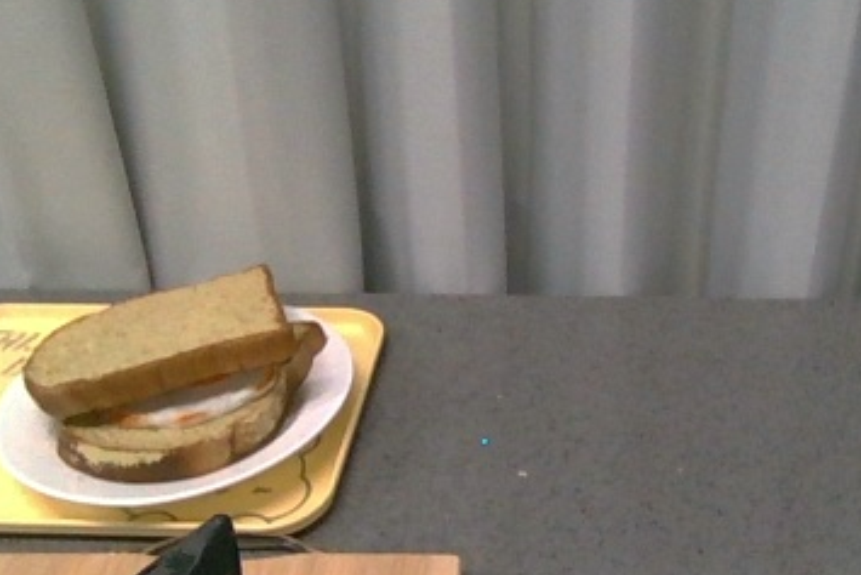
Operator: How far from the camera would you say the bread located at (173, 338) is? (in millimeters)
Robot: ~525 millimeters
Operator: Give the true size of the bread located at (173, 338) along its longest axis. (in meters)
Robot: ~0.136 meters
